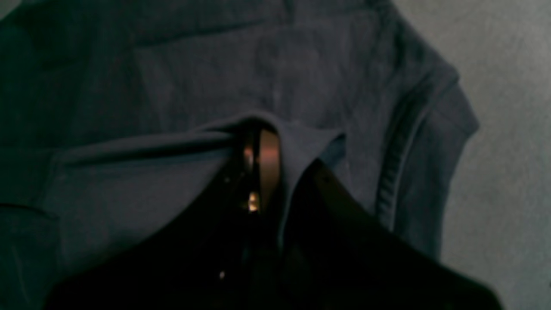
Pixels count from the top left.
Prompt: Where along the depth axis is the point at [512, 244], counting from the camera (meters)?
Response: 0.098 metres.

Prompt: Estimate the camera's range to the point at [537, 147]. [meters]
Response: 0.104 metres.

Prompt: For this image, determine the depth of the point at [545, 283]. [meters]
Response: 0.093 metres.

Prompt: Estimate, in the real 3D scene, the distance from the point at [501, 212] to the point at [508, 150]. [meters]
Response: 0.029 metres.

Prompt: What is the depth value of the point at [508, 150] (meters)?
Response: 0.106 metres.

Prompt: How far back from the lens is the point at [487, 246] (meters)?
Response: 0.099 metres.

